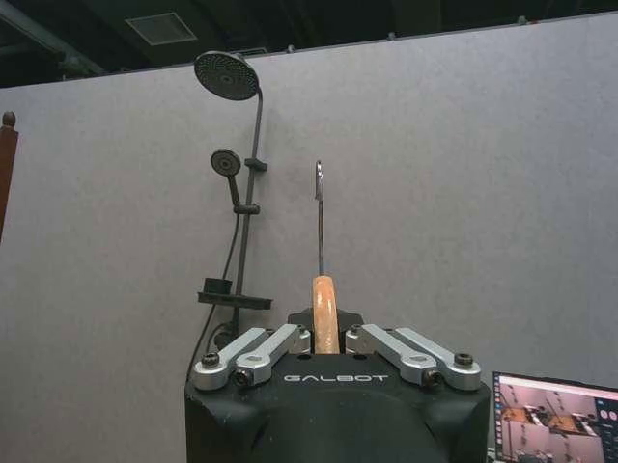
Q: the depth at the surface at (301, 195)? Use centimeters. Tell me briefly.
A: I'd estimate 154 cm.
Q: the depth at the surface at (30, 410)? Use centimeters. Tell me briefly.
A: About 182 cm from the camera.
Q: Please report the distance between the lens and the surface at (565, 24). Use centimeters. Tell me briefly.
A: It's 126 cm away.
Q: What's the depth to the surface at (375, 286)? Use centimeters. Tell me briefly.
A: That's 139 cm.
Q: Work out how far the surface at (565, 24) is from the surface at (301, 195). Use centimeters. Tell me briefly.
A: approx 108 cm
